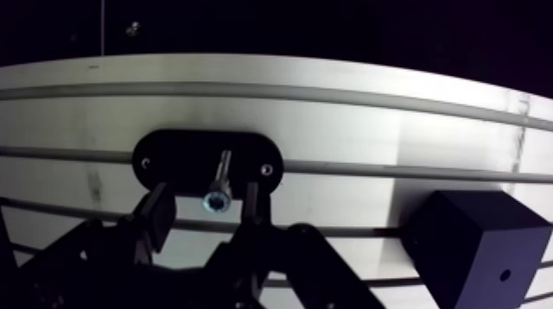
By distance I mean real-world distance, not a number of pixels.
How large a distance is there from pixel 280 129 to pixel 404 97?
9.0cm

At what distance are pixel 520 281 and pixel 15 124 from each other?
1.371ft

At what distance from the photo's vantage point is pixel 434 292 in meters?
0.21

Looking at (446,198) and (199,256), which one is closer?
(446,198)

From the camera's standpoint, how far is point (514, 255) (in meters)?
0.17

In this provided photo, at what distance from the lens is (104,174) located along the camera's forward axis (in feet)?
0.74

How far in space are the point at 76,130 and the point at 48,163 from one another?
0.139ft

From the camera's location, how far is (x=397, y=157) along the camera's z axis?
227 mm

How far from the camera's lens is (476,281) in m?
0.18

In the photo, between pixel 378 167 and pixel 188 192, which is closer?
pixel 188 192

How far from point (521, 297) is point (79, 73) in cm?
37.4

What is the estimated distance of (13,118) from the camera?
0.695 ft

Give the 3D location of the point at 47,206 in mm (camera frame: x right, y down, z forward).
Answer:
(-202, 45, 239)

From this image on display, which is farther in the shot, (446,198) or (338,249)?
(338,249)

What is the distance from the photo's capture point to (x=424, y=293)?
263 mm

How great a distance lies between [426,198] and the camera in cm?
23.7

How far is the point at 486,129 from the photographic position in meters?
0.22

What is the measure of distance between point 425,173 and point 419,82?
0.230ft

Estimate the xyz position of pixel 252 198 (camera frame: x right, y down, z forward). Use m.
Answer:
(-0.011, 0.021, 0.157)

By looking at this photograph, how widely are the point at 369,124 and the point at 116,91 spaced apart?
180mm

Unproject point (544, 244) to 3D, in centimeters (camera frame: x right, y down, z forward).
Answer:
(19.4, 6.3, 17.4)
